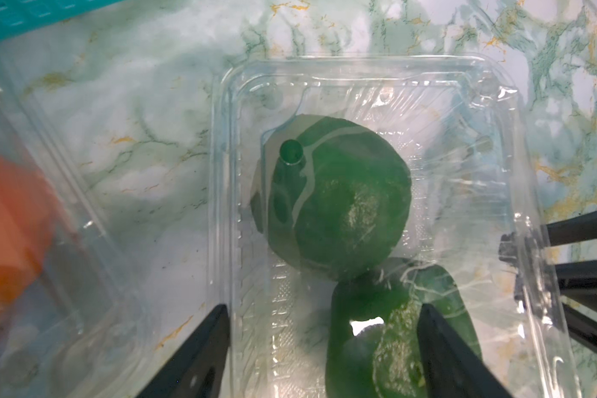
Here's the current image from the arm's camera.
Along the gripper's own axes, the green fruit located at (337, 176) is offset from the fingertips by 0.8 cm right, 2.4 cm up and 4.6 cm forward.
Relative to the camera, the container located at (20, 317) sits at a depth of 12.3 cm.
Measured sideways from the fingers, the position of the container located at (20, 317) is 12.8 cm left.
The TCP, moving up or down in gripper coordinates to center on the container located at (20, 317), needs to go 2.6 cm down.
